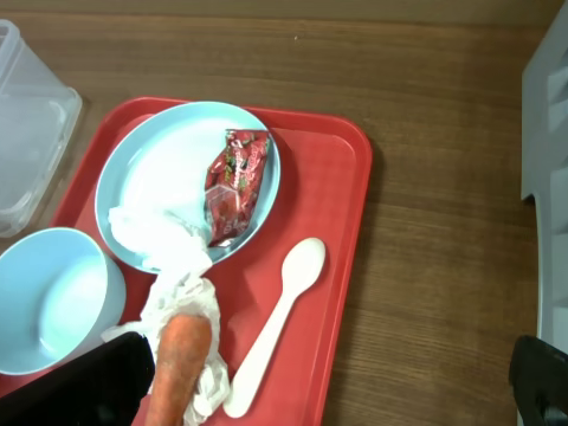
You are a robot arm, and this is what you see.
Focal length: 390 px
Figure out the distance from the fingertips to the red wrapper. In centimeters, please.
approx. 29.3 centimetres
I need to center on the light blue plate seen at <152, 179>. Shift left or right?
left
How far do I shift left or right to line up with the red tray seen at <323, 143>, in centimeters?
left 0.7 centimetres
How far forward, along the gripper's axis, is the red tray from the tips of the jaws, in centimeters?
approx. 30.8 centimetres
Estimate how far from the lens the light blue plate seen at <152, 179> is. In centimeters, please.
approx. 39.2 centimetres
